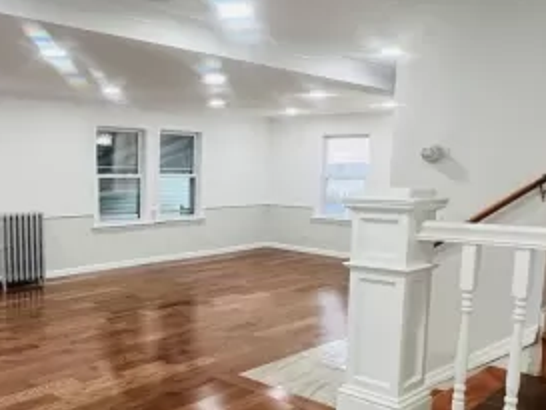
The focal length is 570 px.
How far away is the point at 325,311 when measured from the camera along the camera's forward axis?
18.2 ft

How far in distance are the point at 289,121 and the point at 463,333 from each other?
24.9 feet

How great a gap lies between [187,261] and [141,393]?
4744mm

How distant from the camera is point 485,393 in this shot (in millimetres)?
2483

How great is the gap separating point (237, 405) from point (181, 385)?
1.49 ft

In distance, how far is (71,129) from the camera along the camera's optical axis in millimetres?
6767

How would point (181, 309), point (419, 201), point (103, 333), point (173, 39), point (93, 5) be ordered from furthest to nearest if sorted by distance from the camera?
point (181, 309) → point (103, 333) → point (173, 39) → point (93, 5) → point (419, 201)

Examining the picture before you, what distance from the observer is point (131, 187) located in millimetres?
7668

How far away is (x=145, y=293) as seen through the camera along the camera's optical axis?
605 centimetres

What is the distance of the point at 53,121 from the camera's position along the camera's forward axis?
21.5 ft

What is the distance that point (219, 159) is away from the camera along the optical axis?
28.5ft

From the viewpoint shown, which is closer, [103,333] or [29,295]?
[103,333]

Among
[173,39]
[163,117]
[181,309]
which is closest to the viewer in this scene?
[173,39]

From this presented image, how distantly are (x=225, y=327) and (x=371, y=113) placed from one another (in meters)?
4.42

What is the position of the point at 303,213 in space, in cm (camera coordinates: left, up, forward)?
(-38, -14, 910)

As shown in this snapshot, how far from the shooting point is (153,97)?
6.52 meters

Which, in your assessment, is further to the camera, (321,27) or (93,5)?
(321,27)

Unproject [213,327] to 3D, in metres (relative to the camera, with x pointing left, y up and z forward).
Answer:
(0.56, -1.06, 4.89)

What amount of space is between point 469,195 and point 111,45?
7.17 ft

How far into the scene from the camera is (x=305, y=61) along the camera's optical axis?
189 inches

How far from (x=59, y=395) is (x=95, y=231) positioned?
4.00 meters

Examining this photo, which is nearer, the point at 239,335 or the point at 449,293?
the point at 449,293

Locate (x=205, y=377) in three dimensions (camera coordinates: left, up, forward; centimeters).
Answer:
(48, -114, 372)
